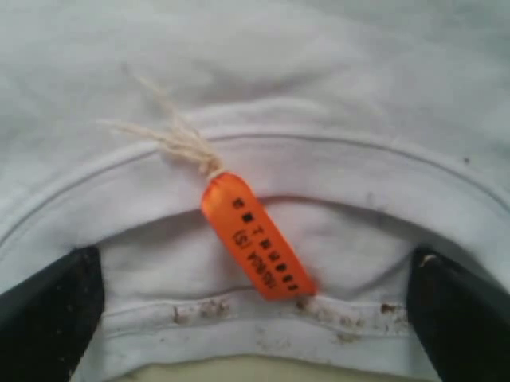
Question: What lateral offset separates the ribbed collar at [319, 163] from the gripper's fingertips? Answer in cm. Format: JSON Count left as positive.
Answer: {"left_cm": -1.6}

Question: Using the camera on my hand, how far up or down is the ribbed collar at [319, 163] from where I point? Answer in cm. Format: JSON Positive means up.
Answer: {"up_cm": 3.7}

Question: Quick one: fingertip distance to the orange neck tag at [255, 239]? Answer in cm. Format: JSON
Answer: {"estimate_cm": 2.5}

